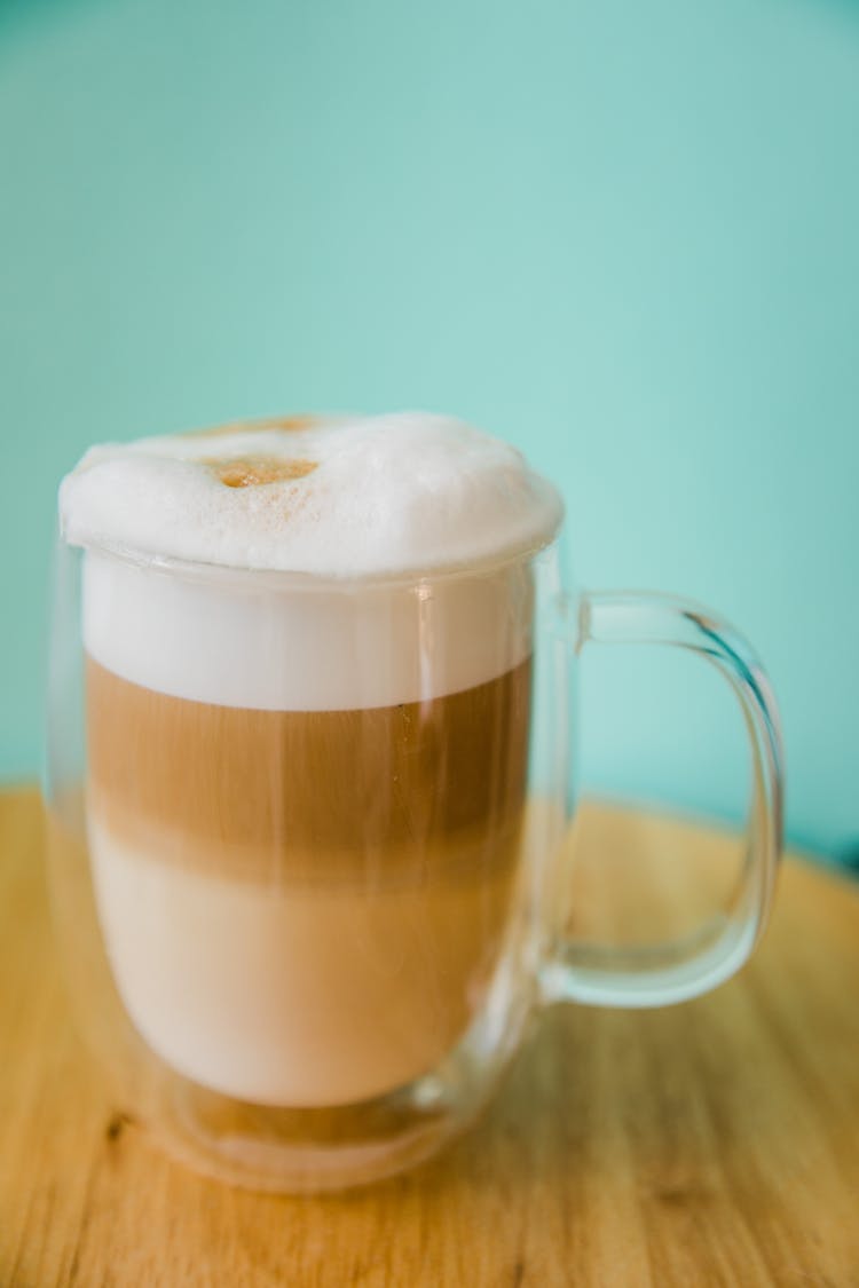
How long is the espresso layer located at (310, 774) physically (inches)? Reply in plain English.
Approximately 2.9 inches.
Say the depth of the glass mug. Use inches. Reply in plain English.
It's about 12.0 inches away.
Measure the width of the glass mug from the image. Use inches. Reply in plain English.
Something like 5.2 inches.
How long is the foam layer located at (314, 497) from one end to the other (inches)? Reply in plain English.
About 3.3 inches.
What's the distance from my viewpoint to the glass rim (inches)? Reply in plain English.
The depth is 11.4 inches.
From this vantage point, how far off is the layered coffee drink (inches)? Reply in plain English.
The depth is 11.8 inches.
